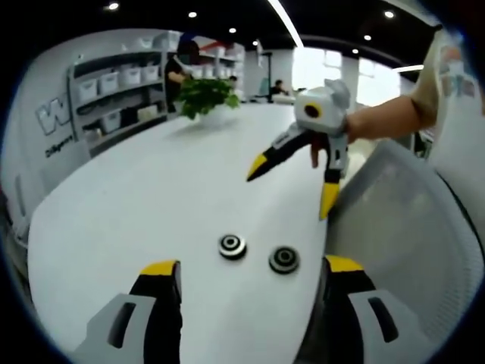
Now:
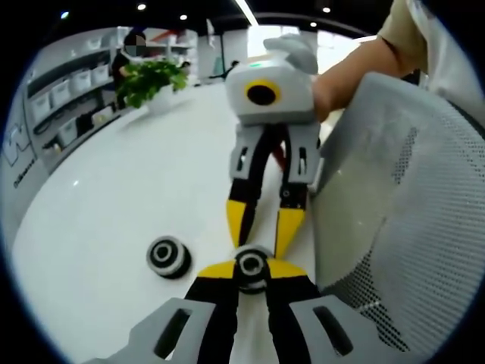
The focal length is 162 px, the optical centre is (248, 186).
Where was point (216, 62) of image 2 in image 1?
[262, 82]
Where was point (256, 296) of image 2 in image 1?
[287, 276]
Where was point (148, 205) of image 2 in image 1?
[213, 209]
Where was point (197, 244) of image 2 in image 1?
[251, 241]
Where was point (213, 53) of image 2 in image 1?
[260, 72]
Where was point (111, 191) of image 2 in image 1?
[176, 191]
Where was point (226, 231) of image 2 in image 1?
[271, 236]
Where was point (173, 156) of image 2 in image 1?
[231, 174]
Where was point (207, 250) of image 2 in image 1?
[257, 245]
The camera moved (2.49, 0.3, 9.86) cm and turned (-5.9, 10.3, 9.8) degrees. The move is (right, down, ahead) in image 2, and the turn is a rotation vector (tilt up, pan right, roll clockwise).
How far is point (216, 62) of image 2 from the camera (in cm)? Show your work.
In image 1: (262, 82)
Lens distortion: too large to triangulate
Depth by eye ≈ 143.1 cm
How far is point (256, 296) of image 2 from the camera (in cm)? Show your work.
In image 1: (287, 276)
Lens distortion: too large to triangulate
Depth by eye ≈ 11.4 cm
